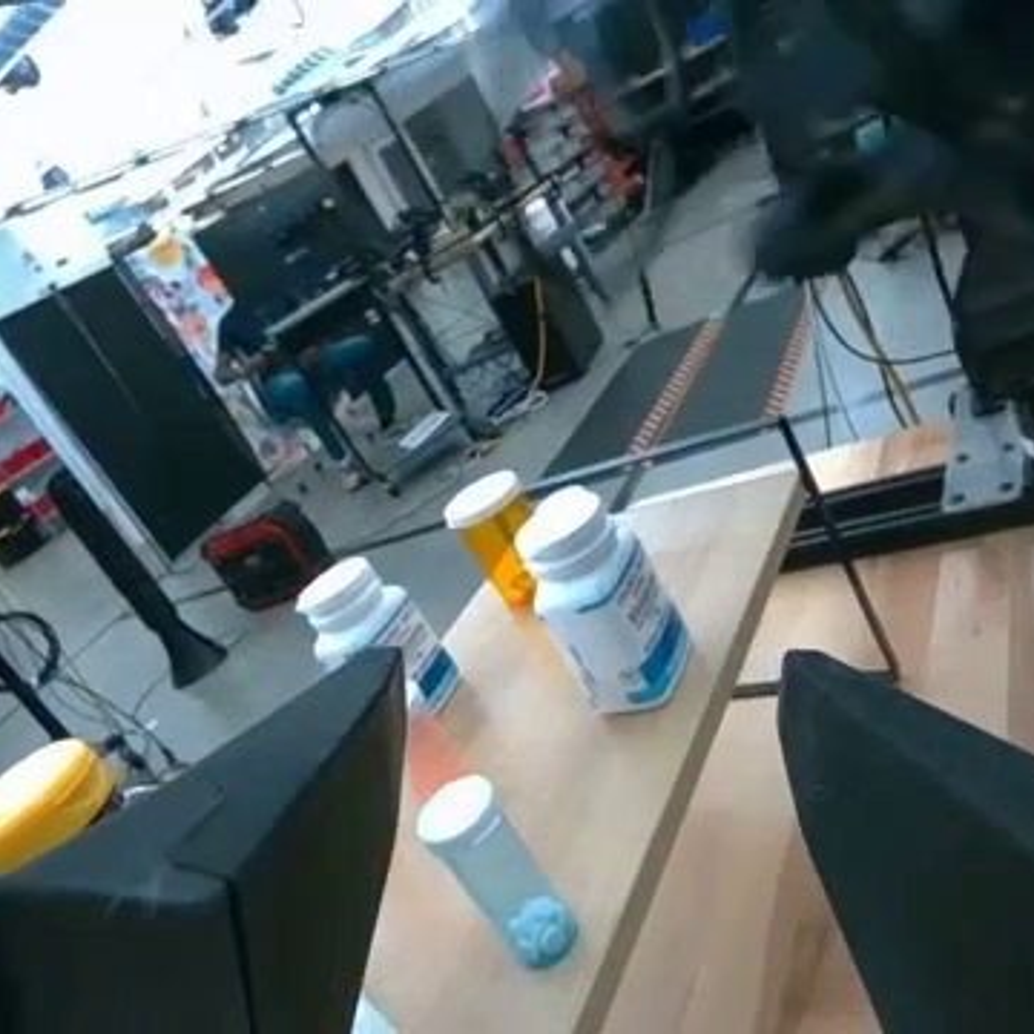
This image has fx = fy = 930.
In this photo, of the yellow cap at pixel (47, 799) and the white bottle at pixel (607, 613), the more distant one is the white bottle.
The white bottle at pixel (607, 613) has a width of 0.047 m.
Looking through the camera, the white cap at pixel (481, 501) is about 0.497 m away.
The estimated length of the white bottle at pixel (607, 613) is 0.094 m.
